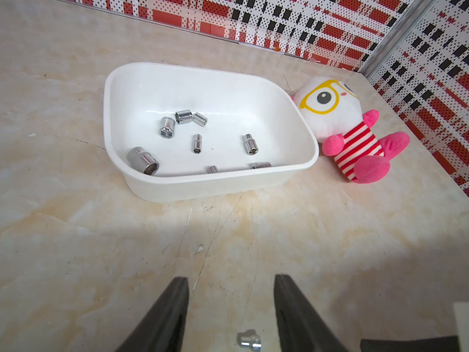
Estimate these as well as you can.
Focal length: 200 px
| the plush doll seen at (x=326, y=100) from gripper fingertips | 0.315 meters |
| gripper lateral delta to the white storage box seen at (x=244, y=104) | 0.024 meters right |
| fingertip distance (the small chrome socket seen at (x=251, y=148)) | 0.221 meters |
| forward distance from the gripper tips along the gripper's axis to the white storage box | 0.281 meters |
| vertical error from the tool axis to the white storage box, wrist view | 0.036 meters up |
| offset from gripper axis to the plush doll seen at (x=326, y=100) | 0.155 meters right, then 0.043 meters up |
